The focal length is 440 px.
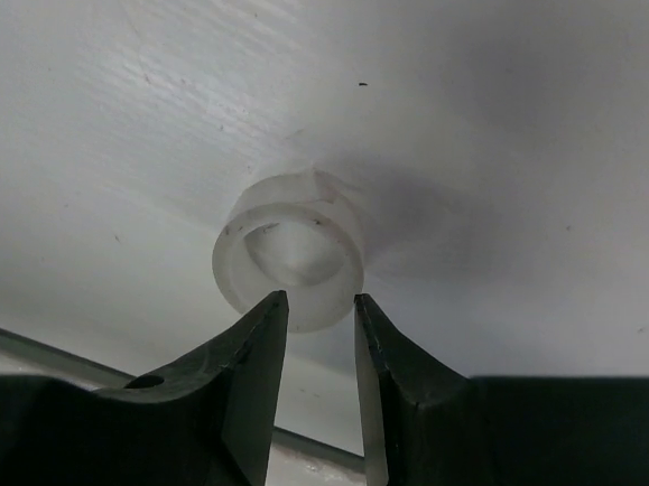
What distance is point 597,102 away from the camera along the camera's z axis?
0.119 m

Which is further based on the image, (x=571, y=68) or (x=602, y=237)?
(x=602, y=237)

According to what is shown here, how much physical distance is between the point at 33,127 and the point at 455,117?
13.1 cm

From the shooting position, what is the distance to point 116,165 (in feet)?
0.476

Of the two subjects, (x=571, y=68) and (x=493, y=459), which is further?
(x=571, y=68)

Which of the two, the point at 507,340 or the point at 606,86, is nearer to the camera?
the point at 606,86

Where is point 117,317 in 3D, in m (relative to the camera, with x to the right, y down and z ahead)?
(-0.087, 0.031, 0.185)

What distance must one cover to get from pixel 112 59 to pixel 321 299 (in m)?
0.099

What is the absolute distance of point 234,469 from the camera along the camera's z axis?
7.6 centimetres

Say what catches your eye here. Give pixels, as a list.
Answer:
- small clear tape ring (289, 253)

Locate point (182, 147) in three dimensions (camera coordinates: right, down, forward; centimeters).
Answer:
(-4.5, -3.0, 13.9)

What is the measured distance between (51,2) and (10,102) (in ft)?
0.117

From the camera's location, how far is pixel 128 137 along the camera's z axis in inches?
5.48

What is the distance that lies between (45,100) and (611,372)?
0.229m

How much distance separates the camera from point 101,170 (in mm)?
147

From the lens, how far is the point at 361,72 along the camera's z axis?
0.122 meters

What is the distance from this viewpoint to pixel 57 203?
15.6cm

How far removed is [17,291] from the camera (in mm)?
183
